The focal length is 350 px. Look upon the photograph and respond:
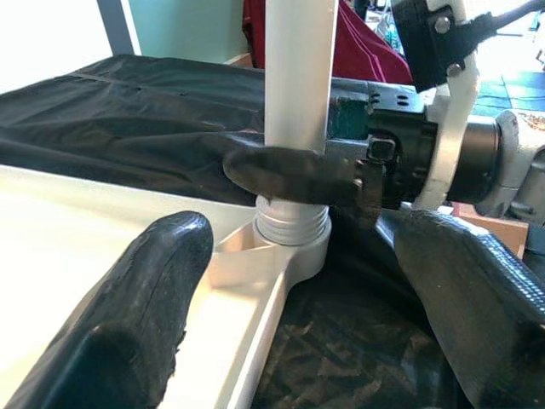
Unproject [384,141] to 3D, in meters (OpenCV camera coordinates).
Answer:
(0.050, -0.028, 0.161)

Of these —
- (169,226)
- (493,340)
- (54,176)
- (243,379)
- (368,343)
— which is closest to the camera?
(493,340)

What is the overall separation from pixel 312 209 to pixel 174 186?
14.3cm

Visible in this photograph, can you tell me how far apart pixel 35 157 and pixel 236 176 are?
256mm

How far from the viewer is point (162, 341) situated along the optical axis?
0.067m

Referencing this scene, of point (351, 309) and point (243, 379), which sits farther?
point (351, 309)

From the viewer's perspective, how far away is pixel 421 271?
88 millimetres

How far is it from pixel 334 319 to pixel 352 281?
0.096 feet

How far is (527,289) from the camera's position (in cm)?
6.1

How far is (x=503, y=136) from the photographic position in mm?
163

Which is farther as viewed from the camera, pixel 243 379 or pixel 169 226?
pixel 243 379

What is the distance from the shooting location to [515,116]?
0.525ft

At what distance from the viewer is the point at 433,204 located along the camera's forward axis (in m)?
0.171

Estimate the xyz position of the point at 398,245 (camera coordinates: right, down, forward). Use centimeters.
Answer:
(3.5, 1.3, 10.0)

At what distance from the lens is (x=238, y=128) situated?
397 millimetres

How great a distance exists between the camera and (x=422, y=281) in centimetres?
8.7

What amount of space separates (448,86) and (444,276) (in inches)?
4.00

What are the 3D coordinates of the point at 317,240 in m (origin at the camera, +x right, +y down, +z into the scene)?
(0.024, 0.023, 0.206)

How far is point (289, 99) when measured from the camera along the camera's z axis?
0.550ft

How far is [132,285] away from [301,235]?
0.463ft

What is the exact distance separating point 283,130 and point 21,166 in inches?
10.71

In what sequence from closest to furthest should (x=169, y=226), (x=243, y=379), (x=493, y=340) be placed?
(x=493, y=340)
(x=169, y=226)
(x=243, y=379)

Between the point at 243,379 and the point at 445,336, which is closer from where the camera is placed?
the point at 445,336
